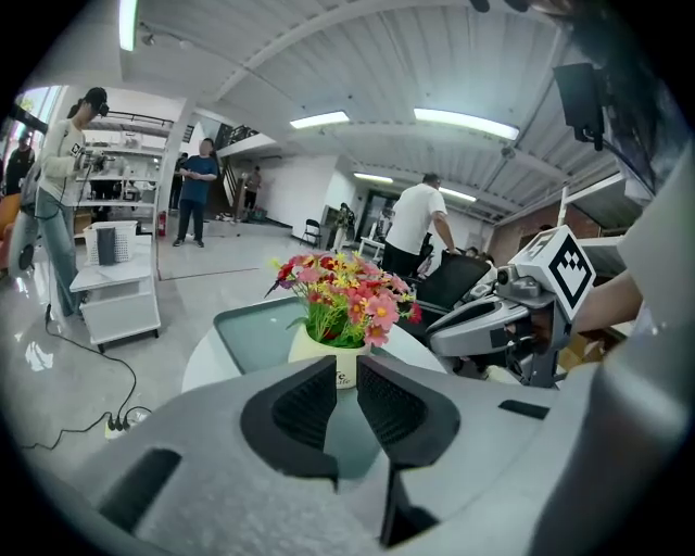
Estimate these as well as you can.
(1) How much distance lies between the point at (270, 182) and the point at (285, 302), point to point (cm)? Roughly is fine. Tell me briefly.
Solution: Best guess: 595cm.
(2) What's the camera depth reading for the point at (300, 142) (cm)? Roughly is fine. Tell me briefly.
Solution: It's 346cm away.
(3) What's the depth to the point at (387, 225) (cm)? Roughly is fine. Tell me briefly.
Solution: That's 300cm.
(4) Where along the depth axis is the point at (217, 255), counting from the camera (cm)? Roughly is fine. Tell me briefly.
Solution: Depth: 212cm.
